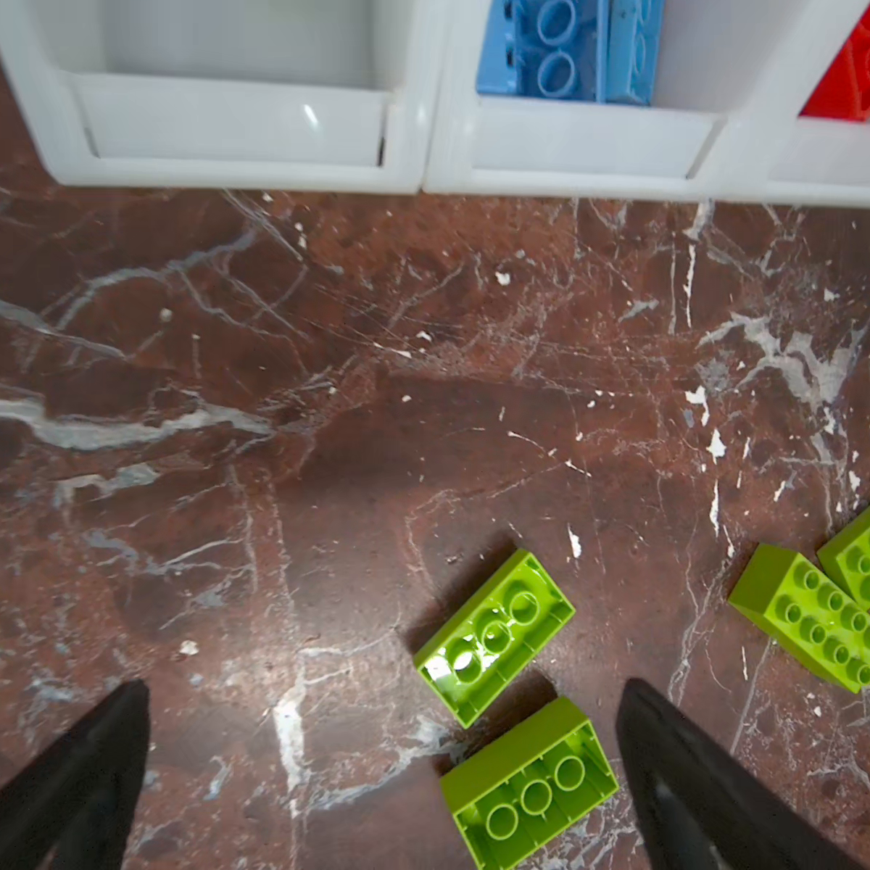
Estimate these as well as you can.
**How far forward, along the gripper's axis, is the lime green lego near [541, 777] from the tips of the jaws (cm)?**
5.4 cm forward.

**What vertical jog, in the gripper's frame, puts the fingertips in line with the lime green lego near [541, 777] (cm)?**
The up/down move of the end effector in its own frame that lines it up with the lime green lego near [541, 777] is 11.4 cm down.

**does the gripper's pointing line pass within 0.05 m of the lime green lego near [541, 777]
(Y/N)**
N

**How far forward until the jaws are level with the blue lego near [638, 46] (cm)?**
Around 17.1 cm forward.

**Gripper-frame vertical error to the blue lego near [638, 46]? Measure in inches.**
The gripper's vertical error to the blue lego near [638, 46], expressed in its own frame, is 5.1 in up.

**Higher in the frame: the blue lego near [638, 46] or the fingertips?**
In the frame, the blue lego near [638, 46] appears higher than the fingertips.

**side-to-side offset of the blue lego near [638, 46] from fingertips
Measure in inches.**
4.1 in to the right to line up with the blue lego near [638, 46].

